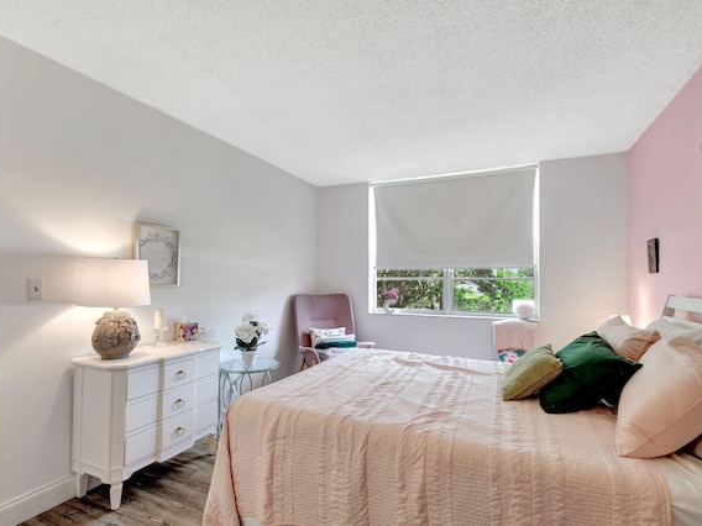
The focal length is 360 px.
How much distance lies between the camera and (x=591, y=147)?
344cm

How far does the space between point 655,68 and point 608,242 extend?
1.94 metres

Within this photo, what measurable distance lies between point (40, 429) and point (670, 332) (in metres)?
3.58

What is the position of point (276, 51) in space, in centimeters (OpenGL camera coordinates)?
(-42, 120, -205)

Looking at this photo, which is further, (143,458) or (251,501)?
(143,458)

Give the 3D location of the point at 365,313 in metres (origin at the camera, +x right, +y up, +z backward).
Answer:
(0.19, -0.65, -4.70)

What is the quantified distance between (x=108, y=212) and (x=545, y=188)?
13.2 feet

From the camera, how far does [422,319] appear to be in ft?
14.4

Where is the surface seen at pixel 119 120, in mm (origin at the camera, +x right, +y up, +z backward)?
(-1614, 997, -2558)

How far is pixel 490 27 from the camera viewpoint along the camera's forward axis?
1.82 m

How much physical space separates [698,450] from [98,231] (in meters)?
3.26

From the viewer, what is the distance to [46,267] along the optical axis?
7.12ft

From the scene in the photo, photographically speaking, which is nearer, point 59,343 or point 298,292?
point 59,343

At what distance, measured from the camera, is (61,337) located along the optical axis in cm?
223

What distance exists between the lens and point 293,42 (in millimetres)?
1972

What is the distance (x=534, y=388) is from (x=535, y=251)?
254cm

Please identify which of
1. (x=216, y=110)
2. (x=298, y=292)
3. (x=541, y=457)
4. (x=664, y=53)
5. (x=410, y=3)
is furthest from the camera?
(x=298, y=292)

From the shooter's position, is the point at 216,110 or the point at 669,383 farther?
the point at 216,110

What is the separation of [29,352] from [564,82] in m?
3.61

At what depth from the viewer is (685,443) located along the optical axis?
1.25 metres

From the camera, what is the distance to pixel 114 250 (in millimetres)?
2516

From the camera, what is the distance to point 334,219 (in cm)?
496

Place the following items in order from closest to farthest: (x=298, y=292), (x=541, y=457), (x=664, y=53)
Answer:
(x=541, y=457), (x=664, y=53), (x=298, y=292)
